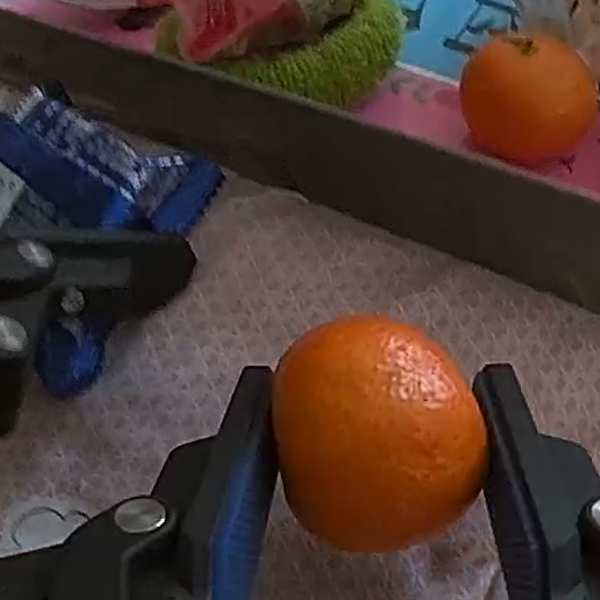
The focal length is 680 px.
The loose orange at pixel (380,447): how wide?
3.2 cm

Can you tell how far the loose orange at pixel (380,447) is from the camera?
9.3 cm

